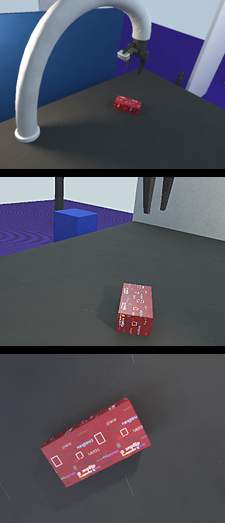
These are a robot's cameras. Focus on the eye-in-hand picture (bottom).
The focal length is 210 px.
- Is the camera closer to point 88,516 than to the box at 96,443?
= nope
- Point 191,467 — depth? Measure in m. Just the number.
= 0.321
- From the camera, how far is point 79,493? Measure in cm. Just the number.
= 32.7
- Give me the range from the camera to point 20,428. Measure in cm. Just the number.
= 29.6
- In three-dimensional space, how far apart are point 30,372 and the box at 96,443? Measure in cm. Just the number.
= 13.0
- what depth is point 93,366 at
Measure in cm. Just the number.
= 27.8
